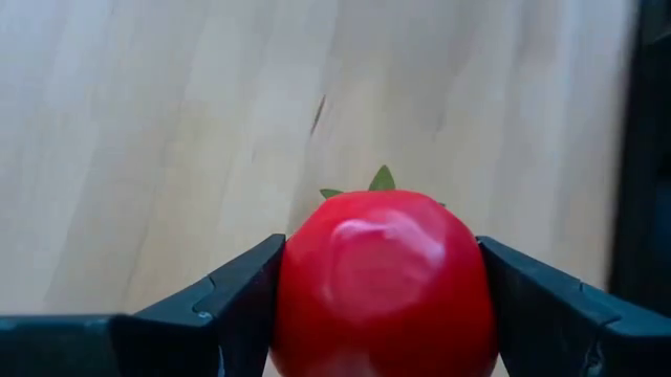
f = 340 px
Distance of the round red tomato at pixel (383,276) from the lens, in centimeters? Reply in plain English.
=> Depth: 8.0 cm.
